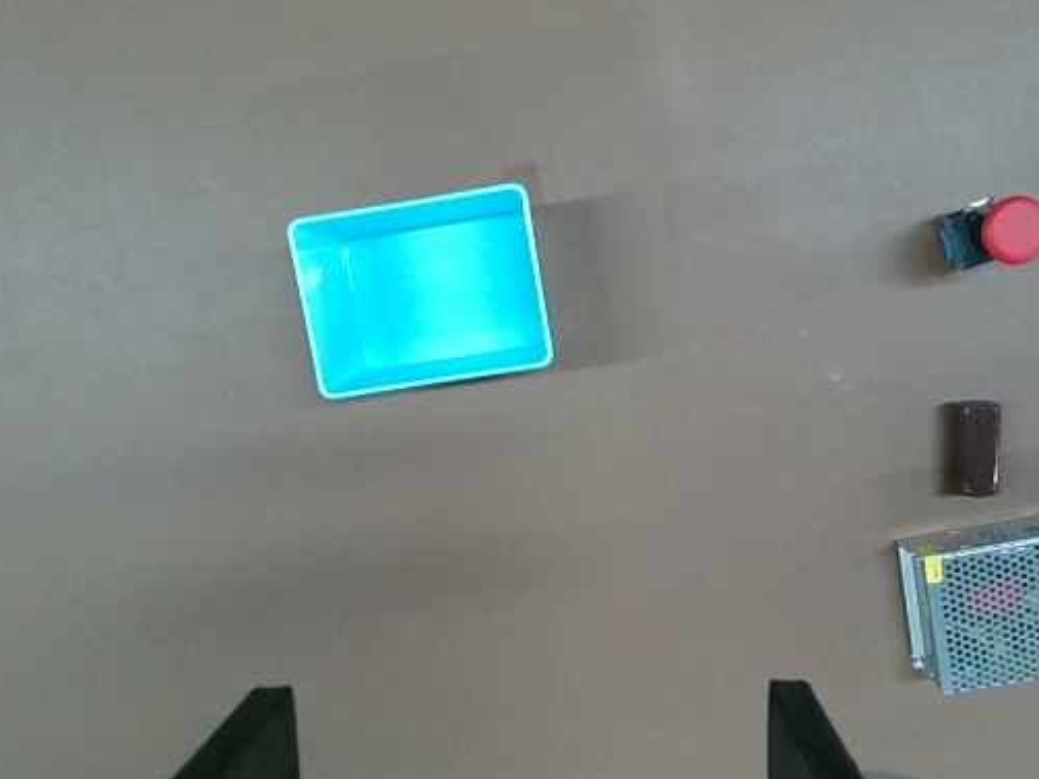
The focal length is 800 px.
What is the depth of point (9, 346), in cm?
55.6
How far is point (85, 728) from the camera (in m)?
0.596
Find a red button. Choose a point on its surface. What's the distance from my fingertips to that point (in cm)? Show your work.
Where the fingertips would meet: pixel (536, 702), depth ≈ 16.4 cm
Red button: pixel (1019, 224), depth ≈ 45.2 cm
Ahead = object depth - fingertip depth = 45.2 - 16.4 = 28.8 cm
Right of the fingertips ≈ 25.6 cm
Down from the fingertips ≈ -16.2 cm
Straight-line distance = √(ahead² + right² + down²) = √(28.8² + 25.6² + (-16.2)²) = 41.8 cm
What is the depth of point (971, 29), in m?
0.511
